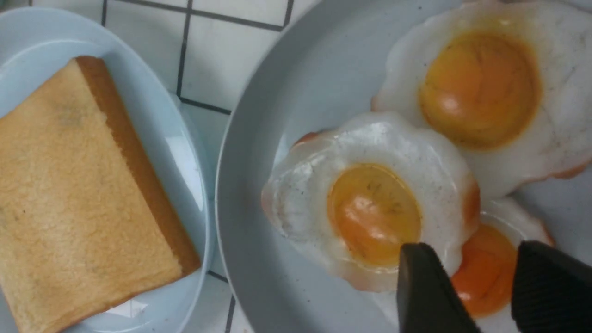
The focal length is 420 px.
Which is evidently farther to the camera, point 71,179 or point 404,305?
point 71,179

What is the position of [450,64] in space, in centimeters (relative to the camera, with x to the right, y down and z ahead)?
(5.1, -3.8, 14.7)

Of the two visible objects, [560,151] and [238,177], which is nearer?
[560,151]

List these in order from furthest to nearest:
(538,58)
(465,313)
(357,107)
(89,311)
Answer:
(89,311) → (357,107) → (538,58) → (465,313)

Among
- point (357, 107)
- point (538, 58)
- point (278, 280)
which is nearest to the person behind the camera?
point (538, 58)

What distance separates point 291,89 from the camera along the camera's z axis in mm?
172

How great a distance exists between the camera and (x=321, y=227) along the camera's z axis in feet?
0.58

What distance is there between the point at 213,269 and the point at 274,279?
3.5 centimetres

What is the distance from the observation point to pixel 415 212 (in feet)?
0.49

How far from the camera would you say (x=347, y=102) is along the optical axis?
167 millimetres

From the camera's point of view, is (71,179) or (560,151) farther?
(71,179)

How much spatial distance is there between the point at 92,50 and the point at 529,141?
19.5 cm

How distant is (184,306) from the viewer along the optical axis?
20.3 centimetres

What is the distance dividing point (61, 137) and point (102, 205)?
0.126 ft

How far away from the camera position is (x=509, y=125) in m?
0.14

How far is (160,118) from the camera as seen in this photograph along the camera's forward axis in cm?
19.8

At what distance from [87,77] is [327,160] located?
117 millimetres

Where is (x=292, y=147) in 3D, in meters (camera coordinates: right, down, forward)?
(-0.005, -0.011, 0.173)

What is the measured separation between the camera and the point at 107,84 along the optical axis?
0.654ft

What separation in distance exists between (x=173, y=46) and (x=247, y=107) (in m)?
0.06

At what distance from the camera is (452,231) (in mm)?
140

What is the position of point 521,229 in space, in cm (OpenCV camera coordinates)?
(7.7, 2.0, 15.0)

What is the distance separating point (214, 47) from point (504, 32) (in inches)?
4.65
